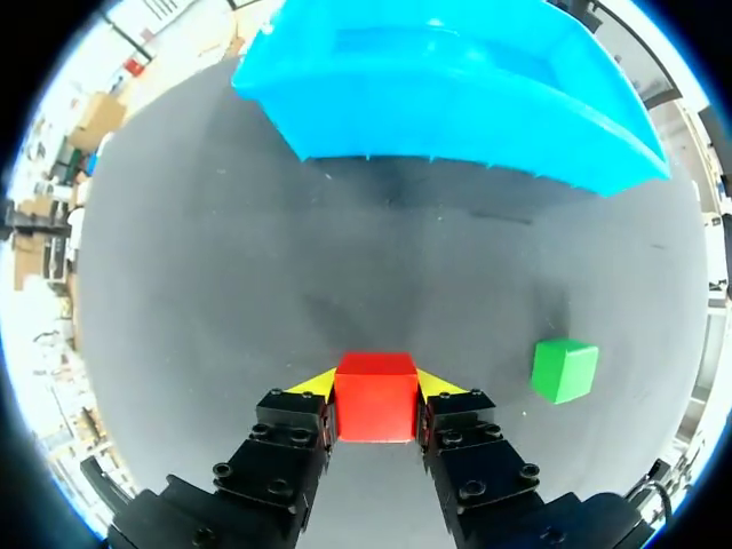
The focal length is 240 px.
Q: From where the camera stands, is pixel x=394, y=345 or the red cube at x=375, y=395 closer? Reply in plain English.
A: The red cube at x=375, y=395 is closer.
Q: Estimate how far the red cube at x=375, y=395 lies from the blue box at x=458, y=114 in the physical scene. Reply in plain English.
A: They're about 0.113 meters apart.
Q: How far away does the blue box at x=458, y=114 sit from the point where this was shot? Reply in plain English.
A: I'd estimate 0.075 meters.
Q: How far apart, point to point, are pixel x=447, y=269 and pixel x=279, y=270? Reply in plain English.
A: About 0.087 meters, straight-line.
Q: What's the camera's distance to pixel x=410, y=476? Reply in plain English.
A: It's roughly 0.119 meters from the lens.
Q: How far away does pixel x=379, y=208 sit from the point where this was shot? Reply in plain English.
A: 0.119 meters.
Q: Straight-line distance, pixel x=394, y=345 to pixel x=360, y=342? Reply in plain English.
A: I get 0.017 meters.
